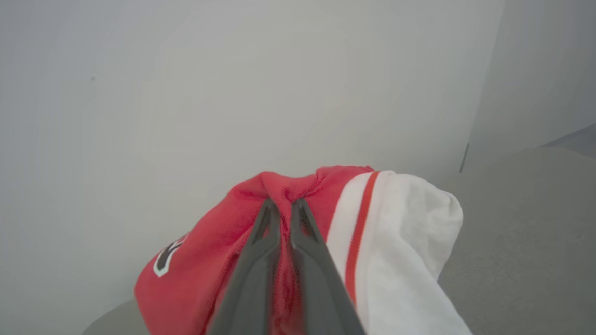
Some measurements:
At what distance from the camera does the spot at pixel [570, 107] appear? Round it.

75 cm

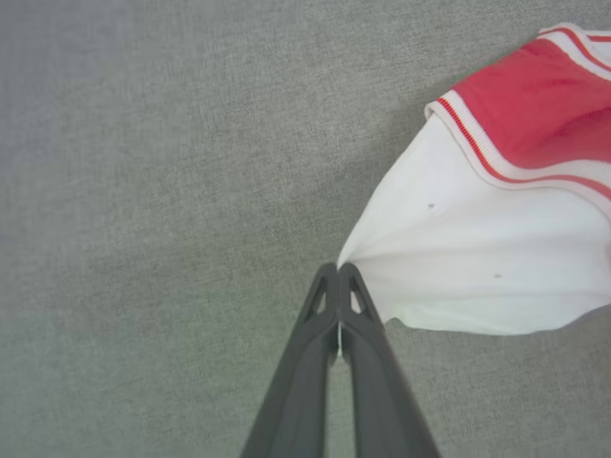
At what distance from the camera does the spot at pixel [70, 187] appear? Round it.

22 cm

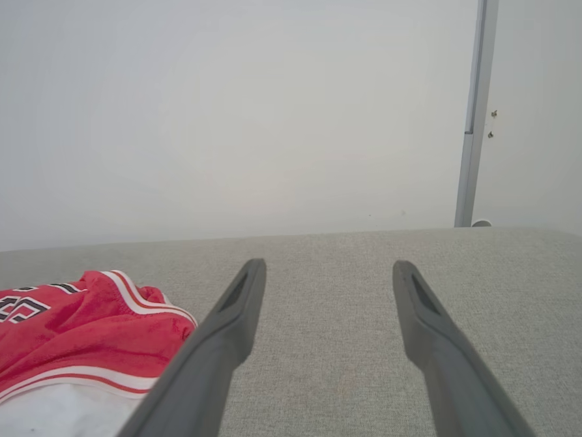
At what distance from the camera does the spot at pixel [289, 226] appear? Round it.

64 cm

